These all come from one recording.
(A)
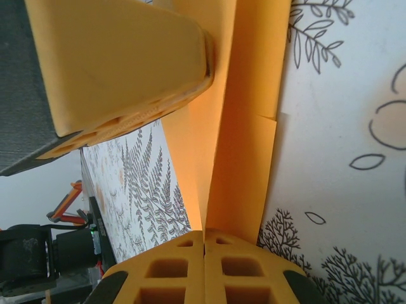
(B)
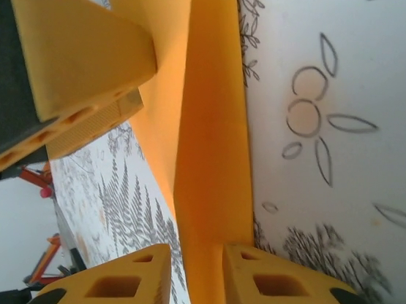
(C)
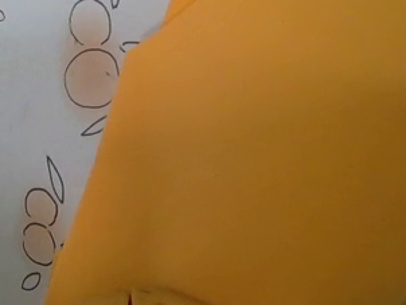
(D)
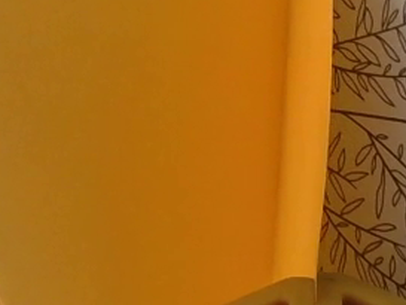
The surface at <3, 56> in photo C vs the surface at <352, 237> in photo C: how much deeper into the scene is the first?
About 0.032m.
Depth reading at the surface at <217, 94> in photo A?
About 0.073m.
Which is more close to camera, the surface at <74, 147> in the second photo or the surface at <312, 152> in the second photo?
The surface at <312, 152> in the second photo.
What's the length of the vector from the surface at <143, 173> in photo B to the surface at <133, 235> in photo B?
About 0.062m.
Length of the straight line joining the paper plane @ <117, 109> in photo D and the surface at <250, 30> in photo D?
About 0.026m.
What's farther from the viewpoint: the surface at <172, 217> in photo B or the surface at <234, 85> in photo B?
The surface at <172, 217> in photo B.
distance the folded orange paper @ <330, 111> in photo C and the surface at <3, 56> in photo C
About 0.067m.
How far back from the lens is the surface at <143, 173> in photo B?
About 0.159m.
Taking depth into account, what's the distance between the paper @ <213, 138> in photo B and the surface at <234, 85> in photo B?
About 0.017m.
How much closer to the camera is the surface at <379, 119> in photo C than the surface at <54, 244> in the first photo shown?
0.294m.
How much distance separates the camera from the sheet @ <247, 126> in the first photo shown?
About 0.074m.
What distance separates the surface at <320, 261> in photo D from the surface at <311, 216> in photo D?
About 0.027m.
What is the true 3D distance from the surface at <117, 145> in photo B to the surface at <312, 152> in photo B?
About 0.146m.
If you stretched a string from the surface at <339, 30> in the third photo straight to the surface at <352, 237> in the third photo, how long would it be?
About 0.026m.
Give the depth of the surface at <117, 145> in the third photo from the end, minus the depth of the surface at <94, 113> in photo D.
0.087m.
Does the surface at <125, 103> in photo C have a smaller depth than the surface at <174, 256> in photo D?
Yes.
